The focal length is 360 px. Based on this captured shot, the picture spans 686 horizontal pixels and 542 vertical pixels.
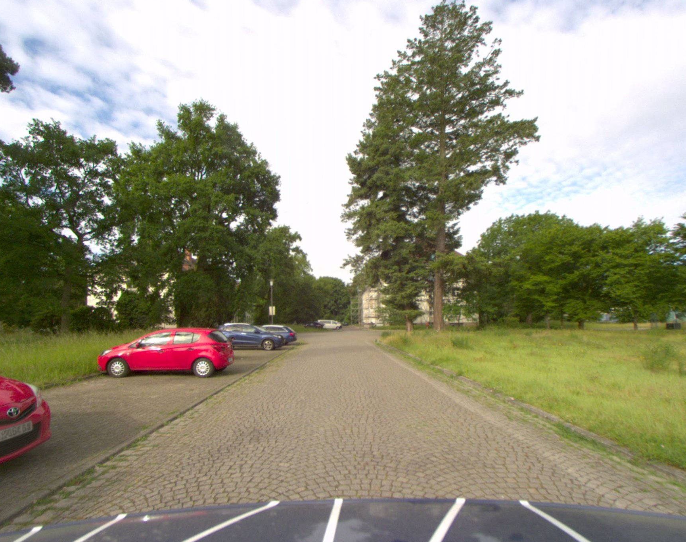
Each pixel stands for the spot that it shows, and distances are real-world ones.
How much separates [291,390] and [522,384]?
5.34 m

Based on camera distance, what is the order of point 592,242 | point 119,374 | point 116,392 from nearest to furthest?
1. point 116,392
2. point 119,374
3. point 592,242

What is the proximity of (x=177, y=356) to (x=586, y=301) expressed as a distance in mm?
41209

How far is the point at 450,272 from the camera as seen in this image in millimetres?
30020

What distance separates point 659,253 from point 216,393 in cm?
3852

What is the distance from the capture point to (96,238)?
33283 mm

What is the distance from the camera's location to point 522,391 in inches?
289

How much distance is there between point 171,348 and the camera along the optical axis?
10459mm

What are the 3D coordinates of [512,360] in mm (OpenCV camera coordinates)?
(6342, 3346, 13235)

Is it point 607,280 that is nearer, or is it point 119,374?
point 119,374

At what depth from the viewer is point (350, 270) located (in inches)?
1456

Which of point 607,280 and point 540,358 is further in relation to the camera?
point 607,280

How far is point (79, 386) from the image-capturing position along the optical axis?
31.2 ft

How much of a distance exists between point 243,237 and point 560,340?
40.7 m

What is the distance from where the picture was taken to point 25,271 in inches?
1057

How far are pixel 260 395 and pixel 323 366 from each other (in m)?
5.06

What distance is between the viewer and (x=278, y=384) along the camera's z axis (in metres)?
9.50

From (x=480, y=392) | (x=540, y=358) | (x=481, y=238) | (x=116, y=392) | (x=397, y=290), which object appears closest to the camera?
(x=480, y=392)

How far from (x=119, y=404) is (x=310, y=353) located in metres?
11.6

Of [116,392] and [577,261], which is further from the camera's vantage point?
[577,261]

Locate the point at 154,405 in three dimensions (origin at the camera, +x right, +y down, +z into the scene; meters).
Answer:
(-4.05, 2.88, 7.38)

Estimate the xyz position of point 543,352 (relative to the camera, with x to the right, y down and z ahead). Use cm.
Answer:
(862, 352, 1529)

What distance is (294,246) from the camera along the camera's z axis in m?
79.8
